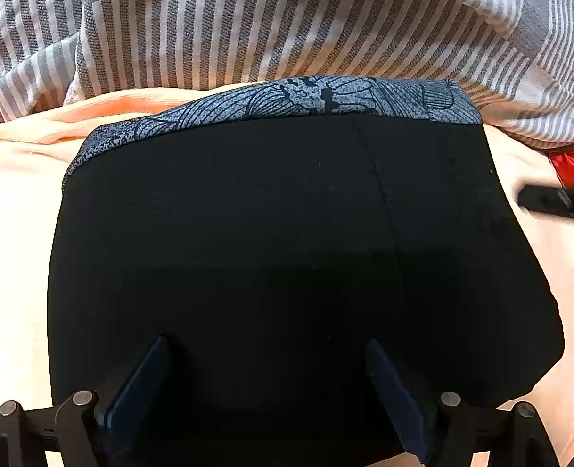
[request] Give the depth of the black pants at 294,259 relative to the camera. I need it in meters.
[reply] I'd estimate 0.114 m.
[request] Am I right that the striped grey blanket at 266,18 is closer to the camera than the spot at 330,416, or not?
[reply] no
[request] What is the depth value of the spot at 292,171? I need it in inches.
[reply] Estimated at 5.1 in.
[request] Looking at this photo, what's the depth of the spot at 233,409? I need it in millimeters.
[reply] The spot at 233,409 sits about 91 mm away.
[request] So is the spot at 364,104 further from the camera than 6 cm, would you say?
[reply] yes
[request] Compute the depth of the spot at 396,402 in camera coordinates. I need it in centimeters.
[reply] Depth: 7.2 cm.
